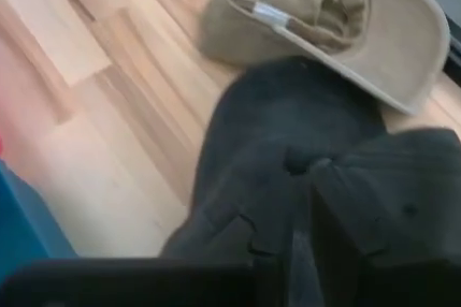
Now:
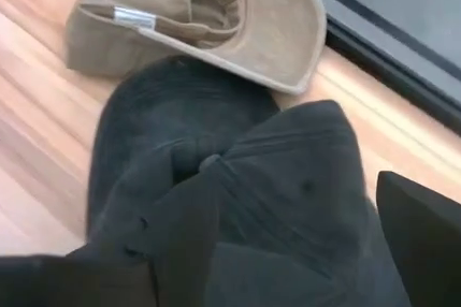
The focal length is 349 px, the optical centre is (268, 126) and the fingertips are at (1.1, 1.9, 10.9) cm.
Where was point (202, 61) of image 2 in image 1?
[324, 66]
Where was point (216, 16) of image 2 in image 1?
[337, 24]
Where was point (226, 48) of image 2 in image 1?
[345, 57]
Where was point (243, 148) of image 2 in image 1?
[356, 159]
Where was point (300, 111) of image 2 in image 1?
[418, 134]
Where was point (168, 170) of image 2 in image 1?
[280, 163]
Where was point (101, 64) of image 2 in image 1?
[230, 53]
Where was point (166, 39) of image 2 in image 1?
[297, 39]
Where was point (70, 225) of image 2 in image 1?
[178, 193]
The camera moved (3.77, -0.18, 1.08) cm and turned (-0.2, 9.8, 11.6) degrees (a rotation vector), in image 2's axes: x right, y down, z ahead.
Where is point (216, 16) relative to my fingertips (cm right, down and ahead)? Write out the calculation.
In image 1: (337, 24)
Lens distortion: small
Without the rotation = (337, 24) rotated by (0.2, -9.8, -11.6) degrees = (255, 18)
Shift in x = 255 − 216 = 39 px
Pixels from centre = 255 − 268 = -13 px
Depth = (focal length × move right − pixels from centre × move ahead) ÷ shift = (349 × 3.77 − (-13) × 1.08) ÷ 39 = (1315.73 − (-14.04)) ÷ 39 = 1329.77 ÷ 39 = 34.1 cm
Right of the camera = (x − centre x) × depth ÷ focal length = (216 − 268) × 34.1 ÷ 349 = -5.1 cm
Down from the camera = (y − centre y) × depth ÷ focal length = (16 − 126) × 34.1 ÷ 349 = -10.7 cm
Offset = (right, down, depth) − fingertips = (-5.1, -10.7, 34.1) − (1.1, 1.9, 10.9) = (-6.2, -12.6, 23.2) cm
Between the fingers? no
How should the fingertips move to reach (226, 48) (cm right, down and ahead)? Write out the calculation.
In image 1: (345, 57)
Lens distortion: small
Without the rotation = (345, 57) rotated by (0.2, -9.8, -11.6) degrees = (269, 49)
Shift in x = 269 − 226 = 43 px
Pixels from centre = 269 − 268 = 1 px
Depth = (focal length × move right − pixels from centre × move ahead) ÷ shift = (349 × 3.77 − 1 × 1.08) ÷ 43 = (1315.73 − 1.08) ÷ 43 = 1314.65 ÷ 43 = 30.6 cm
Right of the camera = (x − centre x) × depth ÷ focal length = (226 − 268) × 30.6 ÷ 349 = -3.7 cm
Down from the camera = (y − centre y) × depth ÷ focal length = (48 − 126) × 30.6 ÷ 349 = -6.8 cm
Offset = (right, down, depth) − fingertips = (-3.7, -6.8, 30.6) − (1.1, 1.9, 10.9) = (-4.8, -8.7, 19.7) cm
Between the fingers? no
